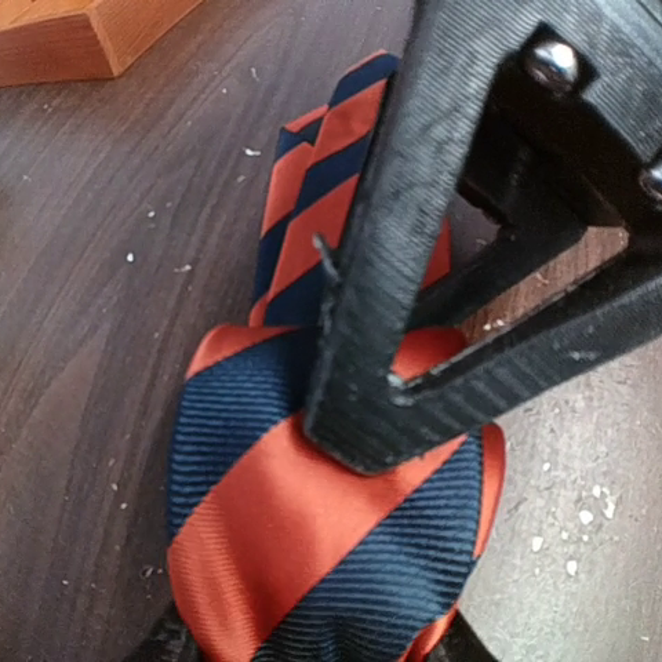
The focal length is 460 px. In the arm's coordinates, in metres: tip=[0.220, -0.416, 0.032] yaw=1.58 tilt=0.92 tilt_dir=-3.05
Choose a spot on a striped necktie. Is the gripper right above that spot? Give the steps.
Striped necktie: at (304, 559)
Where the gripper would land: (311, 581)
Error right in the picture: about 0.003 m
Error up in the picture: about 0.005 m
Picture right, in the arm's axes = (cos(yaw), sin(yaw)) = (cos(1.58), sin(1.58)) = (-0.009, 1.000)
Picture up, in the arm's axes = (-sin(yaw), cos(yaw)) = (-1.000, -0.009)
Move = error right * picture right + error up * picture up = 0.003 * (-0.009, 1.000) + 0.005 * (-1.000, -0.009) = (-0.005, 0.003) m
New position = tip + move = (0.220, -0.416) + (-0.005, 0.003) = (0.215, -0.413) m
Distance to move = sqrt((-0.005)^2 + 0.003^2) = 0.006 m
Lined up (within 0.02 m)? 0.006 < 0.02, so yes
